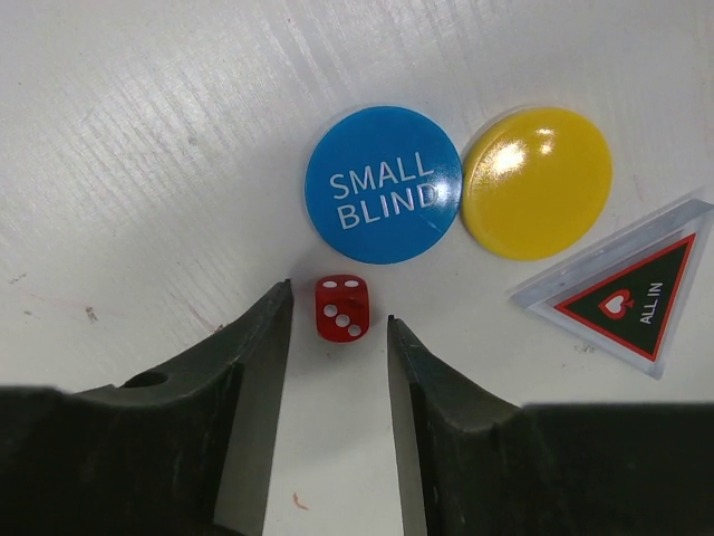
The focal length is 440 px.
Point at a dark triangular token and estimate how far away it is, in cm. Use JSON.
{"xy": [626, 307], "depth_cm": 15.9}
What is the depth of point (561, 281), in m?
0.155
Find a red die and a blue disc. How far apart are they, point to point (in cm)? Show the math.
Red die: at (340, 295), depth ≈ 14.1 cm
Blue disc: at (383, 181), depth ≈ 13.6 cm
Gap in the image plane ≈ 3.8 cm
Depth gap = 14.1 − 13.6 = 0.5 cm
Total distance = √(gap in the image plane² + depth gap²) = √(3.8² + 0.5²) = 3.8 cm
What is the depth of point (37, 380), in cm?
16.0
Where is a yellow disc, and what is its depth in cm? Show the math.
Position in the image: (539, 168)
Edges: (537, 108), (537, 258)
Size in the image = 258 − 108 = 150 px
Real size ≈ 4.9 cm
Distance from the camera = focal length × real size ÷ size in the image = 440 × 4.9 ÷ 150 = 14.4 cm
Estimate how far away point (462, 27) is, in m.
0.124
